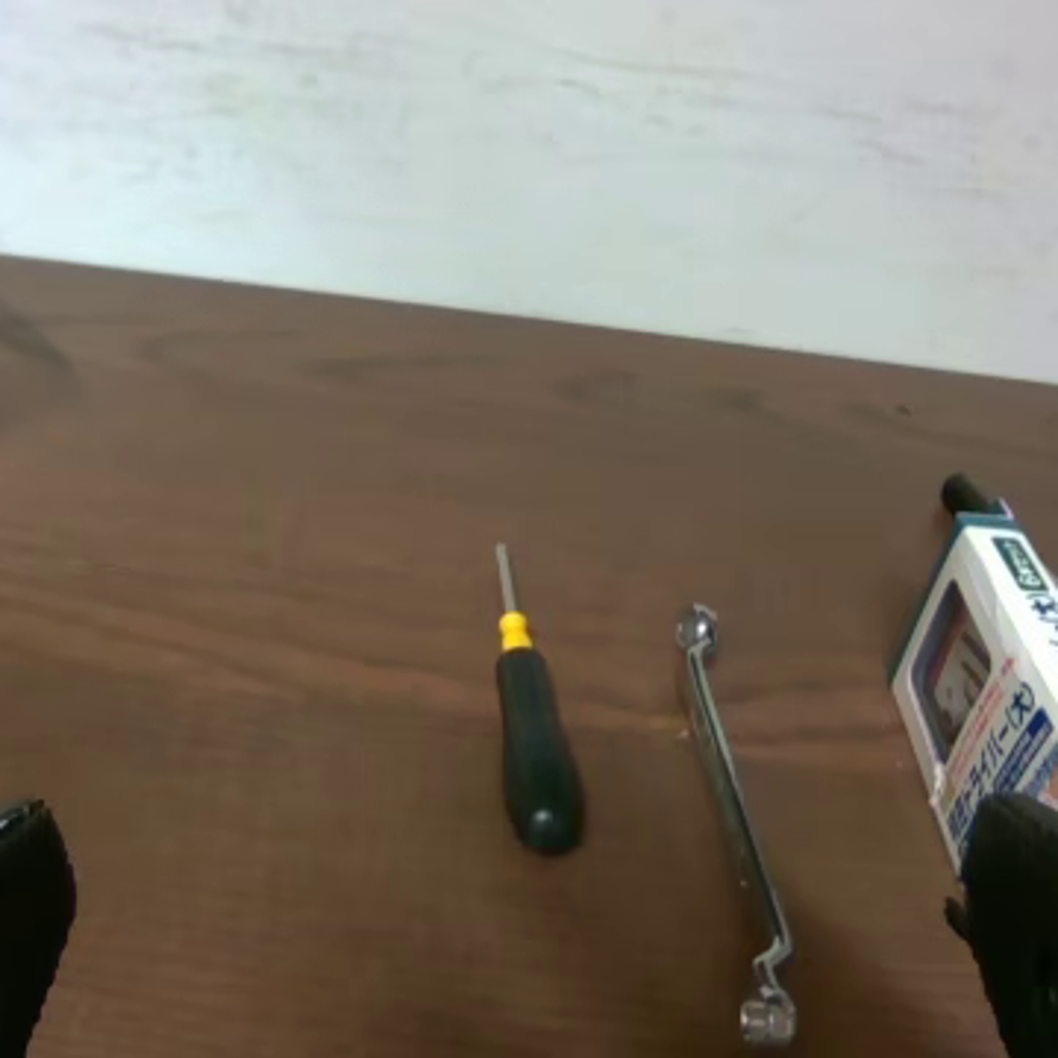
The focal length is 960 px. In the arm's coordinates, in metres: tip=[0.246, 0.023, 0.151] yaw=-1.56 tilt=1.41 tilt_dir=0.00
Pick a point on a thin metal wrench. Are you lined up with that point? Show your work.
Thin metal wrench: at (771, 1015)
Where the gripper would land if lowered straight down: below the image
Error right in the image ≈ 0.083 m
Error up in the image ≈ 0.077 m
Image right, in the arm's axes = (cos(yaw), sin(yaw)) = (cos(-1.56), sin(-1.56)) = (0.011, -1.000)
Image up, in the arm's axes = (-sin(yaw), cos(yaw)) = (1.000, 0.011)
Move = error right * image right + error up * image up = 0.083 * (0.011, -1.000) + 0.077 * (1.000, 0.011) = (0.078, -0.082) m
Goal = tip + move = (0.246, 0.023) + (0.078, -0.082) = (0.324, -0.059) m
Length of the move = sqrt(0.078^2 + (-0.082)^2) = 0.113 m
Lined up (within 0.02 m)? 0.113 >= 0.02, so no
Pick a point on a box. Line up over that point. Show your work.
Box: at (1024, 724)
Where the gripper would land if lowered straight down: below the image
Error right in the image ≈ 0.154 m
Error up in the image ≈ 0.131 m
Image right, in the arm's axes = (cos(yaw), sin(yaw)) = (cos(-1.56), sin(-1.56)) = (0.011, -1.000)
Image up, in the arm's axes = (-sin(yaw), cos(yaw)) = (1.000, 0.011)
Move = error right * image right + error up * image up = 0.154 * (0.011, -1.000) + 0.131 * (1.000, 0.011) = (0.133, -0.153) m
Goal = tip + move = (0.246, 0.023) + (0.133, -0.153) = (0.379, -0.130) m
Length of the move = sqrt(0.133^2 + (-0.153)^2) = 0.203 m
Lined up to begin with (within 0.02 m)? 0.203 >= 0.02, so no
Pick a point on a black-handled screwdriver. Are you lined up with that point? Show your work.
Black-handled screwdriver: at (542, 768)
Where the gripper would land if lowered straight down: below the image
Error right in the image ≈ 0.023 m
Error up in the image ≈ 0.143 m
Image right, in the arm's axes = (cos(yaw), sin(yaw)) = (cos(-1.56), sin(-1.56)) = (0.011, -1.000)
Image up, in the arm's axes = (-sin(yaw), cos(yaw)) = (1.000, 0.011)
Move = error right * image right + error up * image up = 0.023 * (0.011, -1.000) + 0.143 * (1.000, 0.011) = (0.143, -0.021) m
Goal = tip + move = (0.246, 0.023) + (0.143, -0.021) = (0.389, 0.002) m
Length of the move = sqrt(0.143^2 + (-0.021)^2) = 0.145 m
Lined up (within 0.02 m)? 0.145 >= 0.02, so no
